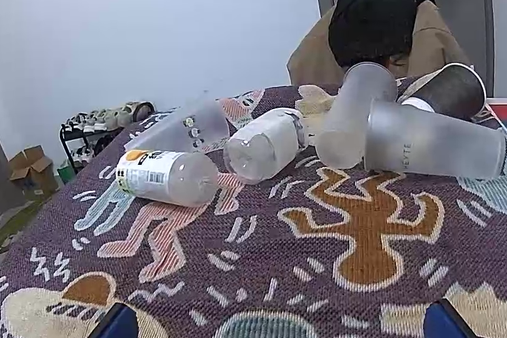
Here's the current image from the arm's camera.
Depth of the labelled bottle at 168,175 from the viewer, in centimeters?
38.7 centimeters

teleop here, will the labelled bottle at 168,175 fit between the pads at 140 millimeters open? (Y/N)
Y

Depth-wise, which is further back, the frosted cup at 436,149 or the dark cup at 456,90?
the dark cup

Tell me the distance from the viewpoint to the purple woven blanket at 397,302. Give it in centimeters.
25.0 centimeters

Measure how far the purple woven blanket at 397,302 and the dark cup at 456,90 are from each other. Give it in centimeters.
33.4 centimeters

